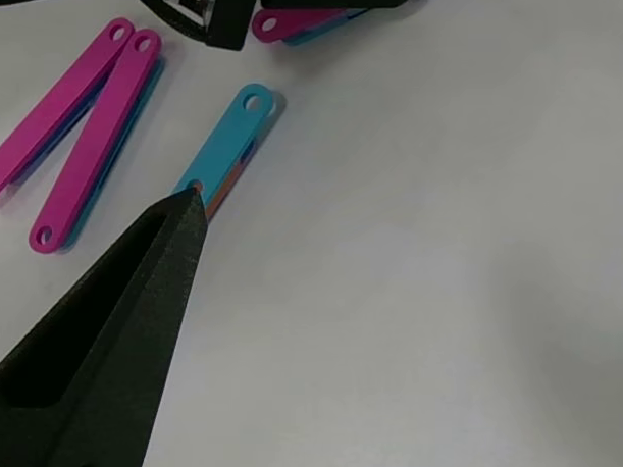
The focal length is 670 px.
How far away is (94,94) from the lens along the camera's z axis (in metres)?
0.385

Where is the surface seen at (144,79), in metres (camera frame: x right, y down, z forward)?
(-0.086, -0.081, 0.363)

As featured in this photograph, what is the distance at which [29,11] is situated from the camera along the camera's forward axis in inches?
17.01

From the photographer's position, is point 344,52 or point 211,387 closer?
point 211,387

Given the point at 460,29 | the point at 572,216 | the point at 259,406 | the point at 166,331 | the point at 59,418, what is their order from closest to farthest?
the point at 59,418 < the point at 166,331 < the point at 572,216 < the point at 259,406 < the point at 460,29

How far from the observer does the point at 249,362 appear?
0.298m

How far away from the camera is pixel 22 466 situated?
7.3 cm

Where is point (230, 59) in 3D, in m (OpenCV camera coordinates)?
(-0.041, -0.092, 0.359)

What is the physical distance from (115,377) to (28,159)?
1.061ft

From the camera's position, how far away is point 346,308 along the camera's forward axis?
11.35 inches

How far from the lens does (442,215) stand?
284mm

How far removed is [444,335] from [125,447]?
7.58 inches

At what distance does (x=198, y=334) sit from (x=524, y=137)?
0.172m

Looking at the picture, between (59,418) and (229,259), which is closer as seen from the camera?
(59,418)

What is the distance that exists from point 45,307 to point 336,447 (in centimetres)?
17.2

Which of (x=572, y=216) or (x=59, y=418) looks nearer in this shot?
(x=59, y=418)

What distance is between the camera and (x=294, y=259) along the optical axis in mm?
306

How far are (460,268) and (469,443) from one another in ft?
0.231

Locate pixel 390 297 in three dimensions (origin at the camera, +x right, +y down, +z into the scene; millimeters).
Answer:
(34, 27, 282)

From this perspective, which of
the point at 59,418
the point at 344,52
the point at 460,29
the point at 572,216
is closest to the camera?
the point at 59,418

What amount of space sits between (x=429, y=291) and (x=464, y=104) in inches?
3.48

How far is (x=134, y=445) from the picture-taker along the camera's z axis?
0.095 metres

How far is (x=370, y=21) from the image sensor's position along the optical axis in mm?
333
